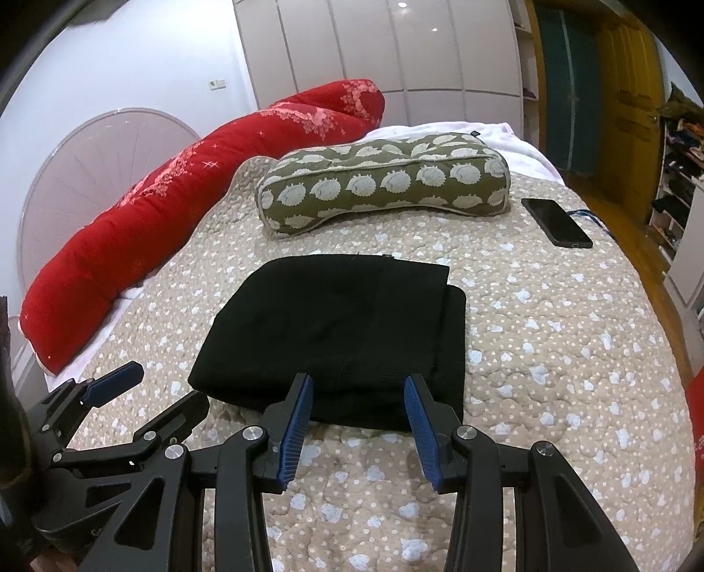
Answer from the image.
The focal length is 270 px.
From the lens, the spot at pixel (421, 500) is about 0.140 meters away.
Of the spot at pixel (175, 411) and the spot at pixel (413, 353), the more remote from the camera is the spot at pixel (413, 353).
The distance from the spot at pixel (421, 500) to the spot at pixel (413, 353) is 0.099 meters.
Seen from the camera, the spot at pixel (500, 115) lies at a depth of 1.322 meters.
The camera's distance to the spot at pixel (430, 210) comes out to 0.384 meters.
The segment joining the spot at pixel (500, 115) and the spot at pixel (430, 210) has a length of 1.798 meters.
